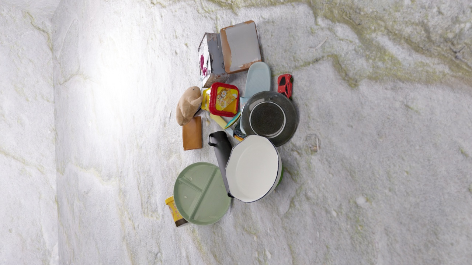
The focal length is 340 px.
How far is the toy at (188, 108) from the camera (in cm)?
128.5
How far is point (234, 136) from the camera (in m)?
1.200
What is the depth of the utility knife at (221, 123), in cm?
124.7
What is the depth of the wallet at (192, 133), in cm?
138.3
